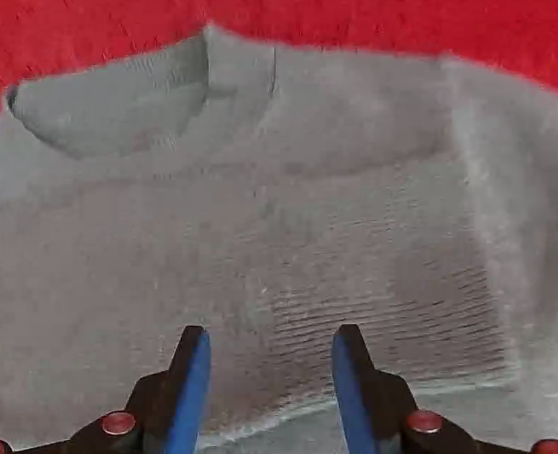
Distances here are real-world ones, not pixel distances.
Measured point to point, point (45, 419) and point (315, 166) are 17.4 cm apart.
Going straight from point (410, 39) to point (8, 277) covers 24.3 cm.
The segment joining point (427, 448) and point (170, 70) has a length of 20.5 cm.
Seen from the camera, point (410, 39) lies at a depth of 18.9 cm.
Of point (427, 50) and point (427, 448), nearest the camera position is point (427, 448).
